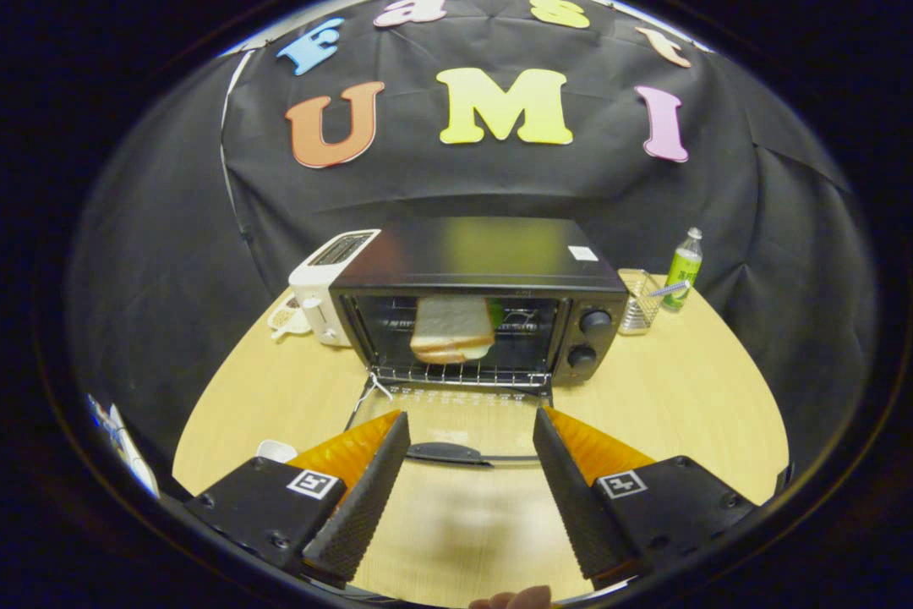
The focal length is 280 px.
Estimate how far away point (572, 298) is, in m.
0.24
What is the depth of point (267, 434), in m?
0.28
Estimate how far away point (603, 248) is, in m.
0.70
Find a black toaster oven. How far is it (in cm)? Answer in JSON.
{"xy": [443, 269], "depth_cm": 27.1}
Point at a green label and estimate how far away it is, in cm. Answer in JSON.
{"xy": [683, 267], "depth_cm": 41.3}
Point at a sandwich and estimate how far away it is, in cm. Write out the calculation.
Location: (454, 320)
Opposite edges: (413, 329), (493, 329)
Apparent span = 493 − 413 = 80 px
Real span ≈ 9.2 cm
Depth = focal length × real span / apparent span = 280 × 9.2 / 80 = 32.2 cm
